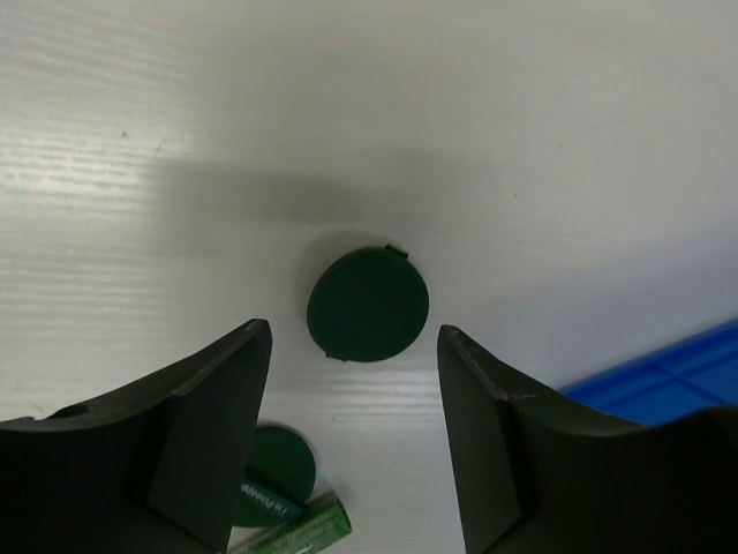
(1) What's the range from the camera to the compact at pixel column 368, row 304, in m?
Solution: 0.187 m
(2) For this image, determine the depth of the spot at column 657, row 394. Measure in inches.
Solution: 8.8 in
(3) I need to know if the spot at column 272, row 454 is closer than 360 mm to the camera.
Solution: Yep
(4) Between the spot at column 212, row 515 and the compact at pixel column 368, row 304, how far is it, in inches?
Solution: 4.1 in
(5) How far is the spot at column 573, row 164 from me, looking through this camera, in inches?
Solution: 8.0 in
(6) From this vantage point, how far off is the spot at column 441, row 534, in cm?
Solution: 24.9 cm
